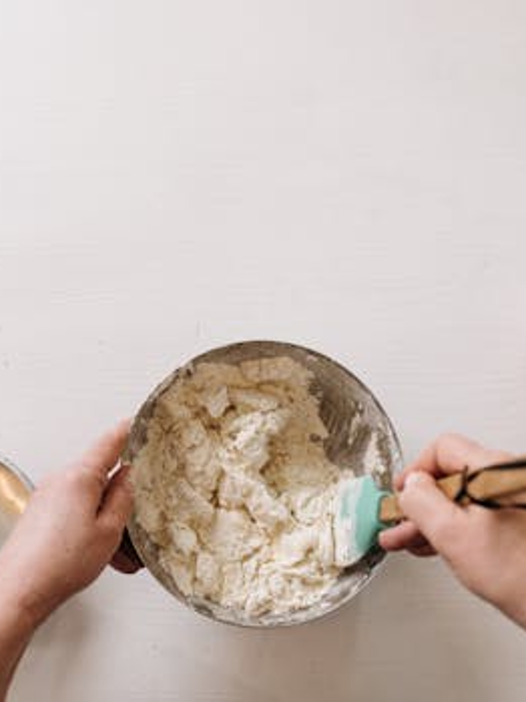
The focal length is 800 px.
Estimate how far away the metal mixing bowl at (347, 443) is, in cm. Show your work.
Edges: (261, 340), (261, 627)
Physical size ≈ 26.5 cm
Size in pixels = 627 - 340 = 287 px
Depth = focal length · physical size / size in pixels = 800 · 26.5 / 287 = 73.9 cm
